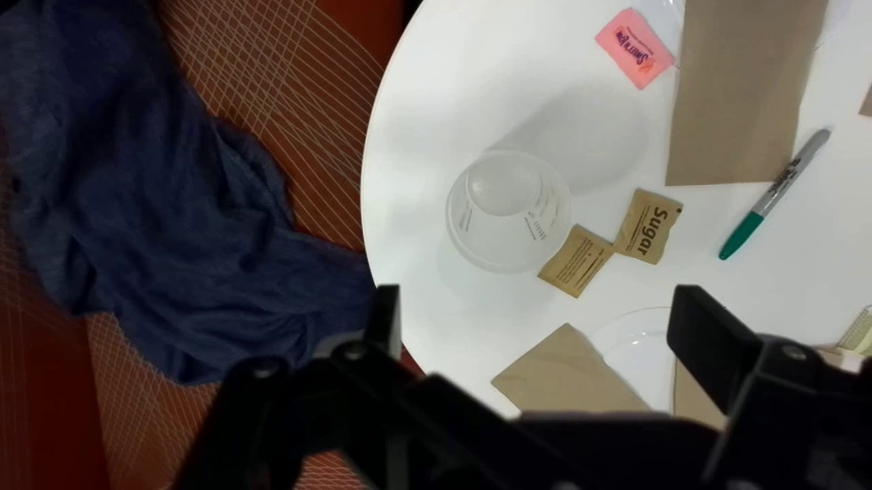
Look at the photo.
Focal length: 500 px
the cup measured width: 0.12 m.
